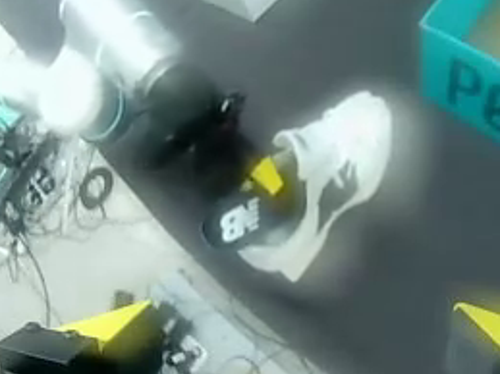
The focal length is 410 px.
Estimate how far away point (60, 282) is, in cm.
151.6
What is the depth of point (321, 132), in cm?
50.5
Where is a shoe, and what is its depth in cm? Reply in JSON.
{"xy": [342, 153], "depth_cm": 50.2}
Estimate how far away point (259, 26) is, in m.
0.745
